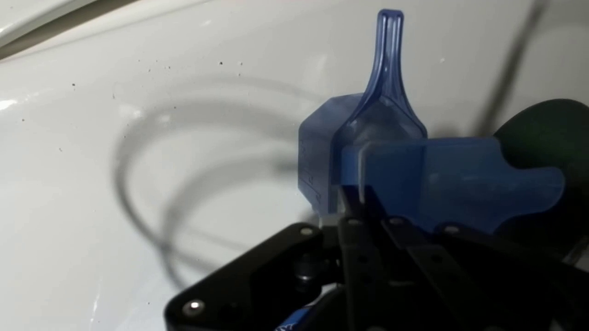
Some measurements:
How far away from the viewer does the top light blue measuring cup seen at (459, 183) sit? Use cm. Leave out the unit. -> 16.6
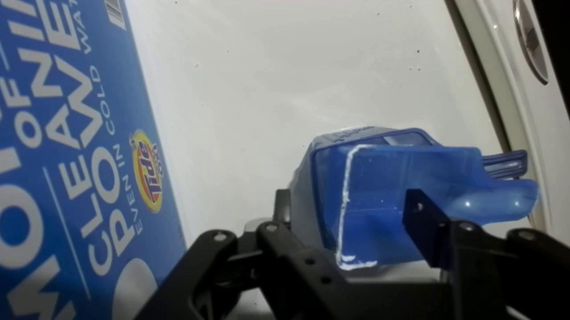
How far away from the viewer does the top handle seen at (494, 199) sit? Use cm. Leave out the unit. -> 17.0
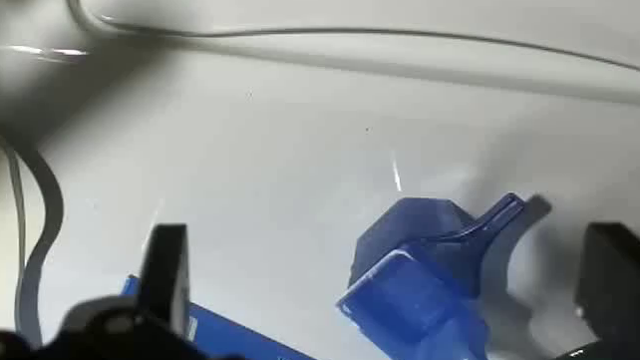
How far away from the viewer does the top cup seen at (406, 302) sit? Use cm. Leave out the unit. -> 45.6
